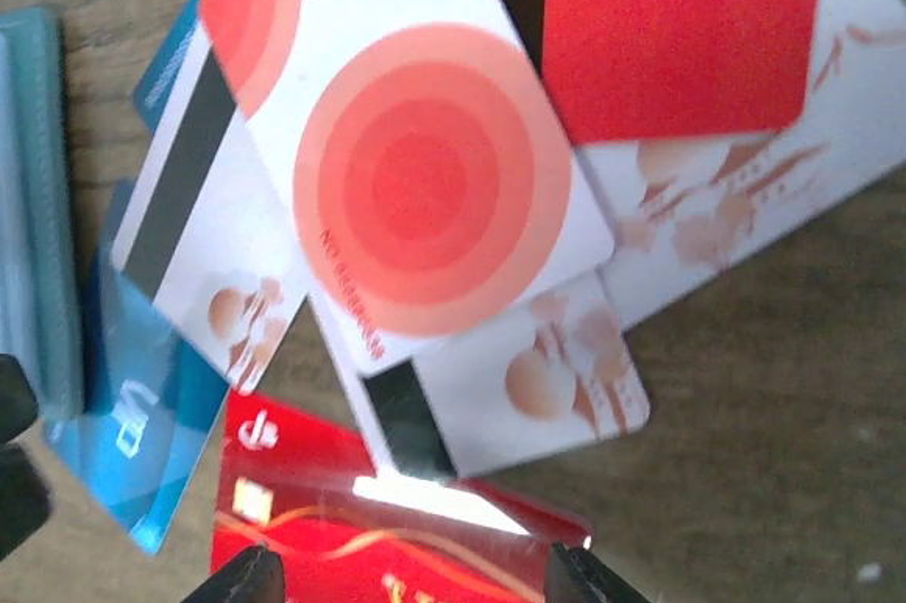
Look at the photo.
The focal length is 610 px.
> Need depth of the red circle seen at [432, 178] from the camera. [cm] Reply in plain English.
In camera coordinates, the red circle seen at [432, 178] has a depth of 10.8 cm.
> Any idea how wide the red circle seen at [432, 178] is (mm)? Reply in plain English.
The red circle seen at [432, 178] is roughly 54 mm across.
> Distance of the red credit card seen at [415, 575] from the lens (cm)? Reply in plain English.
The z-distance from the camera to the red credit card seen at [415, 575] is 12.6 cm.
